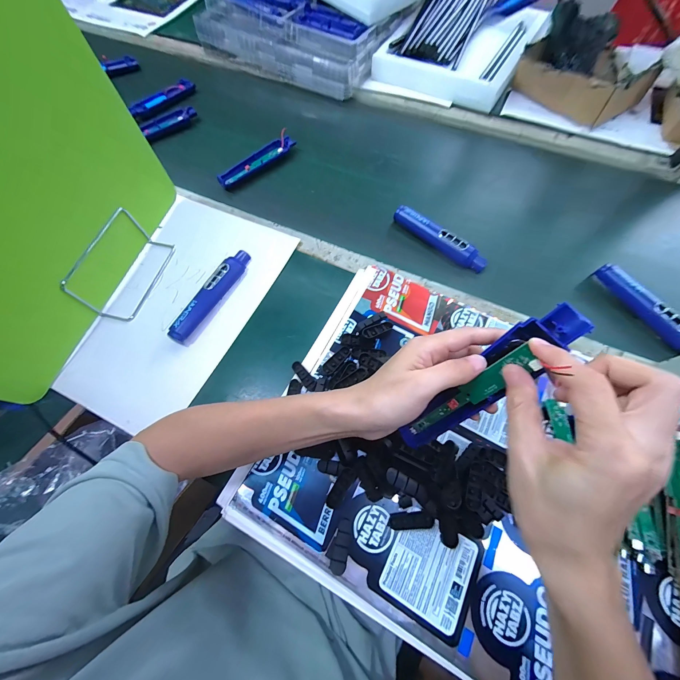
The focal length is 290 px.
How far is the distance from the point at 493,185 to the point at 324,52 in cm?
49.3

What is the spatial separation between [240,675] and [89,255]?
518 millimetres

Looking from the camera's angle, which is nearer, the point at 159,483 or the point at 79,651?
the point at 79,651

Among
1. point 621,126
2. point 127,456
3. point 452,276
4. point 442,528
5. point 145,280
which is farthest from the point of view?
point 452,276

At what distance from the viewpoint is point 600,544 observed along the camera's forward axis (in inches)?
6.42

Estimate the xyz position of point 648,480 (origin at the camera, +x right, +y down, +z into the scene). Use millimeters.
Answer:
(160, 73, 151)

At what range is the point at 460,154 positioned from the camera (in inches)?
28.00

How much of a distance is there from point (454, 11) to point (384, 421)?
3.218 feet

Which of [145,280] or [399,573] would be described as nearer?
[399,573]

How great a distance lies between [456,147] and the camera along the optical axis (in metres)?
0.70

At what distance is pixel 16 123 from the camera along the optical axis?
242mm

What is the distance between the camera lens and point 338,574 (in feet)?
0.95

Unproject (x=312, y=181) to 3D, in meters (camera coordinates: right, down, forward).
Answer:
(-0.061, -0.357, 0.652)

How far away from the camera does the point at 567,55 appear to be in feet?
1.90

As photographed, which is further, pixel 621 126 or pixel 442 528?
pixel 621 126

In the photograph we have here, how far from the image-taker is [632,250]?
2.015 feet

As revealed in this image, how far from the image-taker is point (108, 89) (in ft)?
1.19

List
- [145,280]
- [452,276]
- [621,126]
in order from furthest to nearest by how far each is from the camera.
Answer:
[452,276], [621,126], [145,280]

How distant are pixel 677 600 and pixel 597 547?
0.26 metres

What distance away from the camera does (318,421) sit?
25.6 centimetres

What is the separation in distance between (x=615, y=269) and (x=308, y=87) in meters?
0.72

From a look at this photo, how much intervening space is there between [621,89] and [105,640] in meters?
1.01

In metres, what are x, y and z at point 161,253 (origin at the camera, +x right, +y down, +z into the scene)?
(-0.298, -0.144, 0.484)
